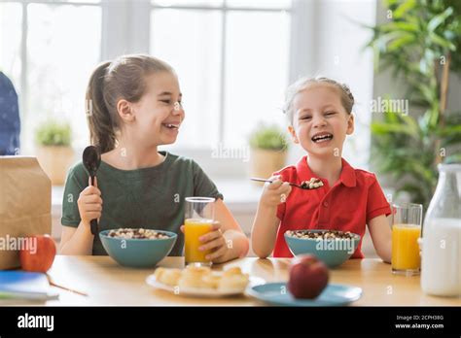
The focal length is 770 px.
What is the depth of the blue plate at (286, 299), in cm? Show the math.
Opposite edges: (246, 292), (361, 295)
Actual size ≈ 20.9 cm
Apparent size = √((361 - 246)² + (295 - 292)²) = 115 px
Depth = focal length · actual size / apparent size = 770 · 20.9 / 115 = 139.9 cm
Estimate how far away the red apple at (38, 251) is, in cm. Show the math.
Opposite edges: (39, 235), (39, 272)
Actual size ≈ 7.7 cm
Apparent size = 272 - 235 = 37 px
Depth = focal length · actual size / apparent size = 770 · 7.7 / 37 = 160.2 cm
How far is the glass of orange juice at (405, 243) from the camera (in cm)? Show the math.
Opposite edges: (408, 202), (406, 274)
Actual size ≈ 15.5 cm
Apparent size = √((408 - 406)² + (274 - 202)²) = 72 px
Depth = focal length · actual size / apparent size = 770 · 15.5 / 72 = 165.8 cm
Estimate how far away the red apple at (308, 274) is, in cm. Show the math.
Opposite edges: (308, 255), (308, 299)
Actual size ≈ 7.7 cm
Apparent size = 299 - 255 = 44 px
Depth = focal length · actual size / apparent size = 770 · 7.7 / 44 = 134.8 cm
